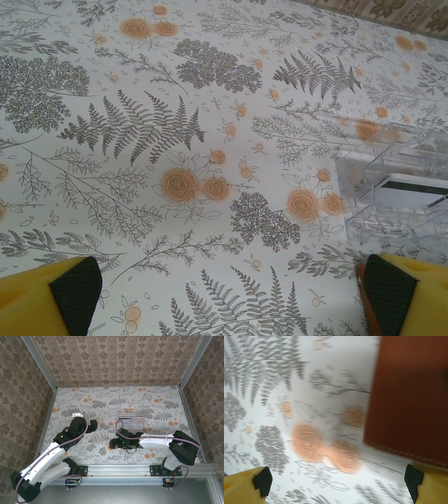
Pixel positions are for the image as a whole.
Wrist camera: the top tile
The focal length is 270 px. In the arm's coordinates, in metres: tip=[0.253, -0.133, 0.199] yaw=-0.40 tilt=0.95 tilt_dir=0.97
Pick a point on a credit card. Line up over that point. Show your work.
Credit card: at (409, 192)
Going straight down, the gripper lands at: (177, 292)
Error right in the picture ≈ 0.239 m
Error up in the picture ≈ 0.098 m
Picture right, in the arm's axes = (cos(yaw), sin(yaw)) = (cos(-0.40), sin(-0.40)) = (0.921, -0.389)
Picture up, in the arm's axes = (-sin(yaw), cos(yaw)) = (0.389, 0.921)
Move = error right · picture right + error up · picture up = 0.239 · (0.921, -0.389) + 0.098 · (0.389, 0.921) = (0.258, -0.003) m
Target = tip + move = (0.253, -0.133) + (0.258, -0.003) = (0.511, -0.136) m
Length of the move = √(0.258² + (-0.003)²) = 0.258 m
Already lined up (within 0.02 m)? 0.258 ≥ 0.02, so no
